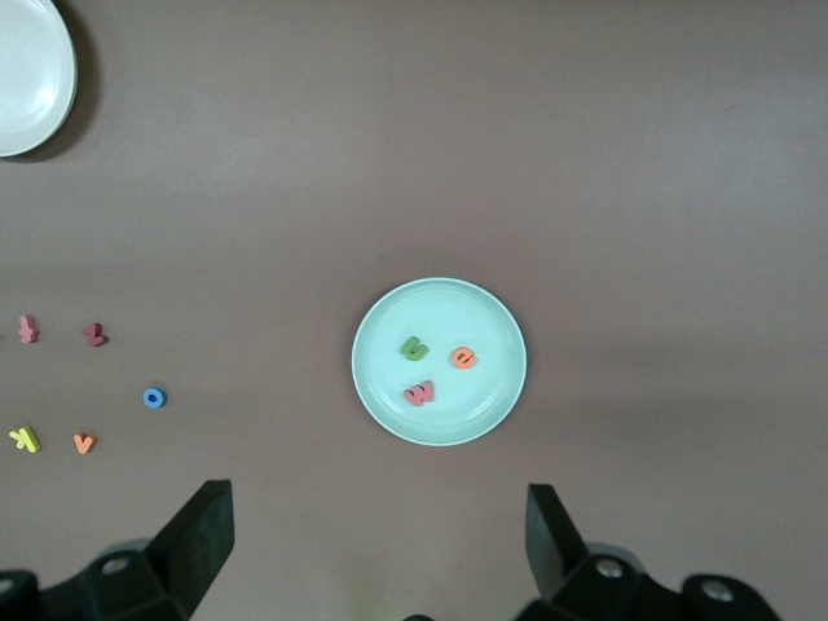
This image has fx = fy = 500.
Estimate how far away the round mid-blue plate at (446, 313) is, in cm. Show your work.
Physical size ≈ 19.6 cm
Edge pixels: (352, 362), (525, 362)
Size in pixels = 525 − 352 = 173 px
Depth = focal length × physical size / size in pixels = 500 × 19.6 / 173 = 56.6 cm
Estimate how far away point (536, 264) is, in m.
0.567
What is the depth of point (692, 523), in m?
0.612
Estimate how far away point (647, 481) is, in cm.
60.6
